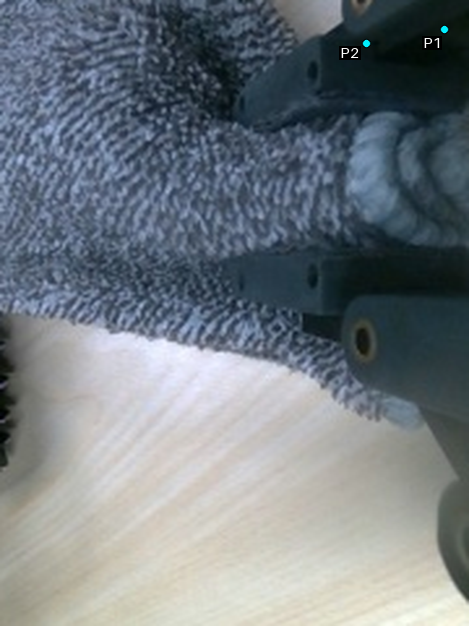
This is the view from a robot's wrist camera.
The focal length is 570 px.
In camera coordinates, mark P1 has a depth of 62 millimeters.
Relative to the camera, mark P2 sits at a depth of 67 millimeters.
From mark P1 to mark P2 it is 10 millimeters.
